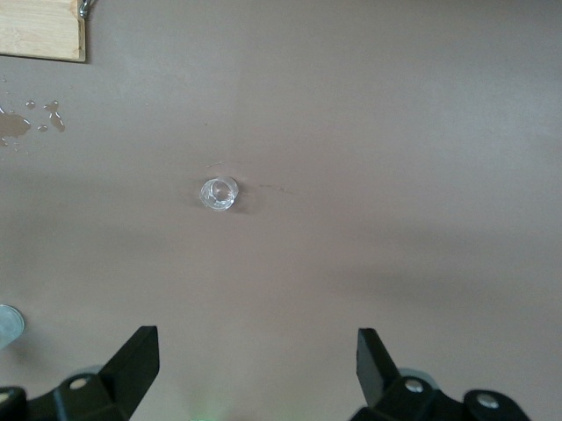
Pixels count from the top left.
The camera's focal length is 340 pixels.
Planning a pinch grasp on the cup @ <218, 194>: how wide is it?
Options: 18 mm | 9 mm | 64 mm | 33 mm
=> 64 mm
